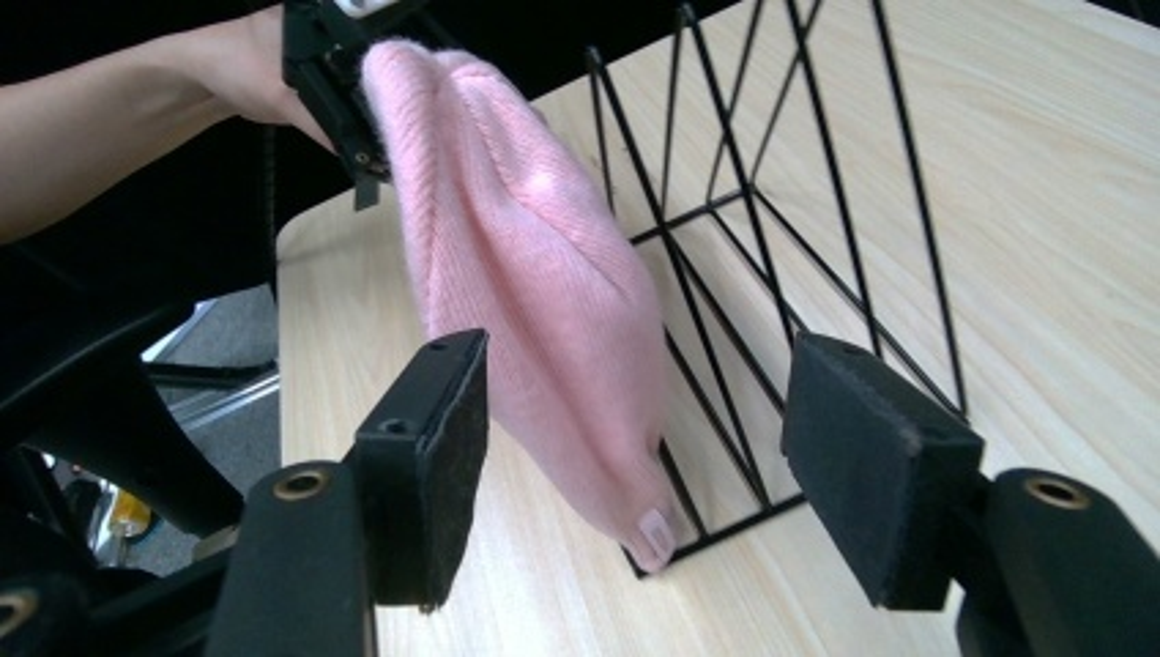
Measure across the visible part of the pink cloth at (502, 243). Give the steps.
Real span ≈ 19.9 cm
Endpoints: (383, 42), (669, 524)
Apparent span = √((669 - 383)² + (524 - 42)²) = 560 px
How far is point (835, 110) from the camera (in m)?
0.405
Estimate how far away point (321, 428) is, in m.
0.365
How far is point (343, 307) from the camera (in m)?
0.425
